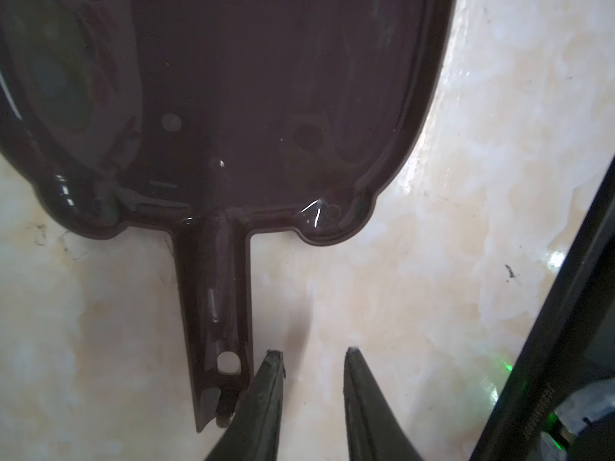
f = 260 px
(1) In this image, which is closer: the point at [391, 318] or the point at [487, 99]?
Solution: The point at [487, 99].
